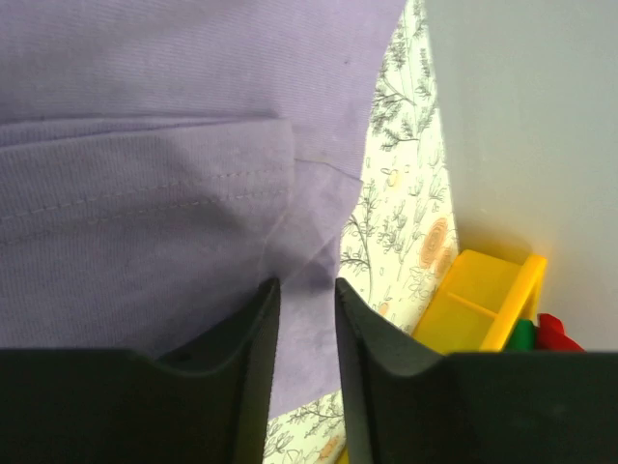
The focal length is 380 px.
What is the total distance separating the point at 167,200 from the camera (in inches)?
3.64

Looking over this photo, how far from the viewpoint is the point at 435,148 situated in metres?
0.223

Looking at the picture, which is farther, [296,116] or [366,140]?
[366,140]

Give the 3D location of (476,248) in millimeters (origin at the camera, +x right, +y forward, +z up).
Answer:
(144, 325, -11)

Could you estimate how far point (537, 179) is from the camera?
23.6 centimetres

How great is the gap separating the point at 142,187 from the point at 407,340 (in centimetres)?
7.0

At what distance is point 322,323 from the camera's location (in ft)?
0.575

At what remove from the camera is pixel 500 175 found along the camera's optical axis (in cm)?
25.4

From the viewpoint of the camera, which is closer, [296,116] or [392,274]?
[296,116]

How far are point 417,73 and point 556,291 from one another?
25.6 centimetres

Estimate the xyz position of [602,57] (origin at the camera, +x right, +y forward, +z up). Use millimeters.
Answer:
(124, 159, 75)

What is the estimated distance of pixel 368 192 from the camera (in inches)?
7.25

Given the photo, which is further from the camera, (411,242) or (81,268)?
(411,242)

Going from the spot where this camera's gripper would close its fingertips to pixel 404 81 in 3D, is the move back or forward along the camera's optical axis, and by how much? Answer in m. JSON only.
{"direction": "forward", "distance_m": 0.025}

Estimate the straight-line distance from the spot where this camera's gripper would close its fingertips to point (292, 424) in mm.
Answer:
106

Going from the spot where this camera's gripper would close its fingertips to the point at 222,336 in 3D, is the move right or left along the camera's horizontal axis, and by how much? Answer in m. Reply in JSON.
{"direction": "left", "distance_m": 0.018}

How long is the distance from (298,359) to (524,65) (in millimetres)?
176

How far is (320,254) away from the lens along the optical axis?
0.513 ft

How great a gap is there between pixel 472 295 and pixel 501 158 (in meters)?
0.113

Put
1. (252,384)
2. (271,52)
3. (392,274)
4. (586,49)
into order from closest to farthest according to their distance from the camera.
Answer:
(252,384) → (271,52) → (586,49) → (392,274)

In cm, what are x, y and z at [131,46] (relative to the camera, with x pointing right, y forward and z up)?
(-3.6, 7.7, 3.9)

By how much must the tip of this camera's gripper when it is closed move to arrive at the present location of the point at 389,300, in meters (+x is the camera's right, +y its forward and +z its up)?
(0.054, 0.102, -0.023)

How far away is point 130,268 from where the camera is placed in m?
0.093

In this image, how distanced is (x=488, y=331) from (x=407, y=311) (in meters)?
0.060

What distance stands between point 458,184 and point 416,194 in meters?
0.060

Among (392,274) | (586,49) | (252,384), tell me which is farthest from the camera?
(392,274)

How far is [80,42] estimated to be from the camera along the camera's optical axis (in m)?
0.070
